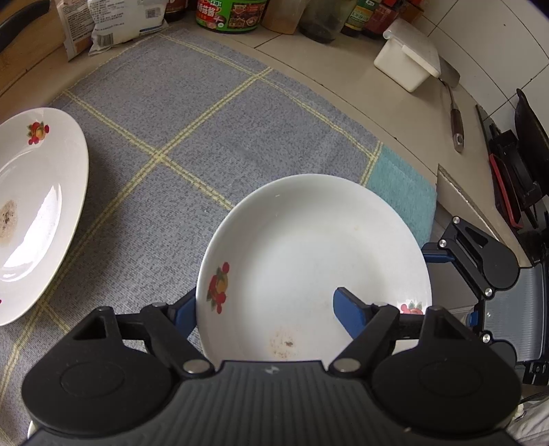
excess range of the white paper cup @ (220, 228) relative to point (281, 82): white paper cup not visible
point (445, 250) camera depth: 0.182 metres
the white lidded box camera range: 0.296 metres
estimated depth of point (381, 253): 0.186 metres
